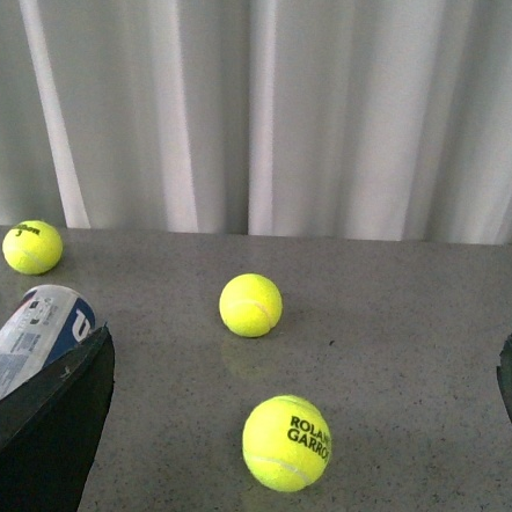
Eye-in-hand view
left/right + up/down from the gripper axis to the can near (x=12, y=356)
Left: 0.214 m, down: 0.203 m.
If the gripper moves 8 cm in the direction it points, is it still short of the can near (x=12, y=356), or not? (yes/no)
Yes.
